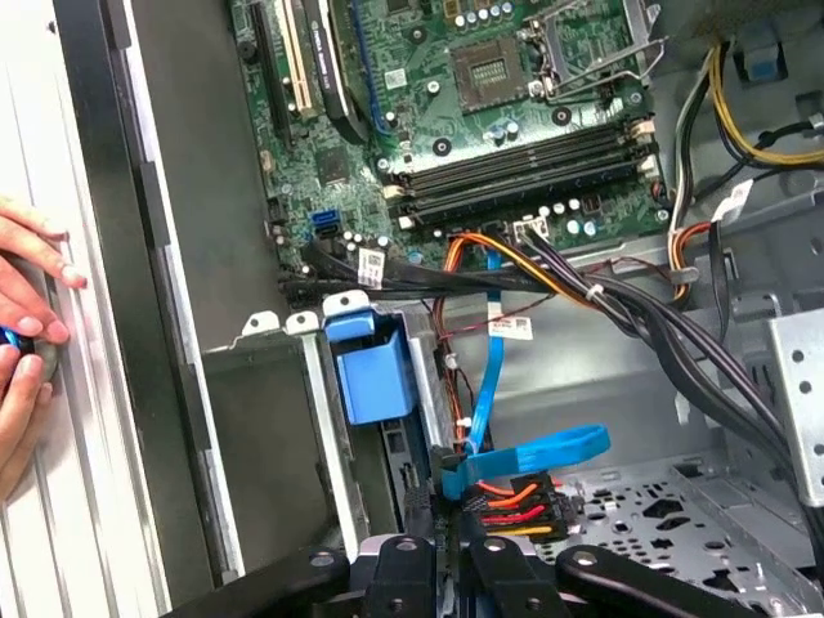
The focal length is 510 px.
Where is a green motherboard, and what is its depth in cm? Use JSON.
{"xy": [410, 121], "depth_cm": 32.6}
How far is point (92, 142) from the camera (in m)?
0.18
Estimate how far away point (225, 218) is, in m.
0.27
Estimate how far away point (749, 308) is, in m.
0.24
